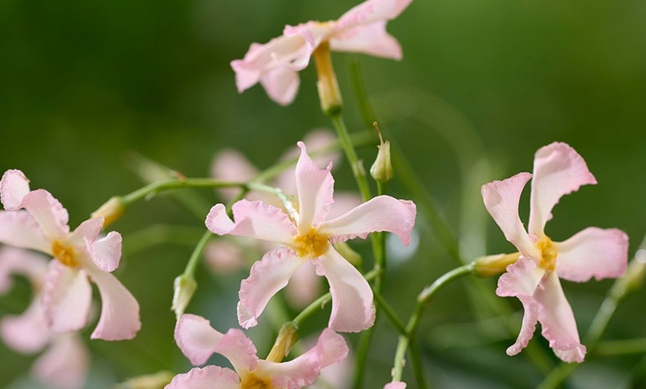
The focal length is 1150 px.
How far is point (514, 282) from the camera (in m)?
0.122
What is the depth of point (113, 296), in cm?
13.3
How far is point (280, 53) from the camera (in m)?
0.143
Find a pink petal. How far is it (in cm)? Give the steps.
Pixel: (374, 220)
Edges: (319, 229), (416, 213)
Span in the image = sqrt((416 - 319)^2 + (229 - 213)^2) = 98 px
Real span ≈ 1.0 cm
Distance from the camera = focal length * real span / span in the image = 1150 * 1.0 / 98 = 11.7 cm
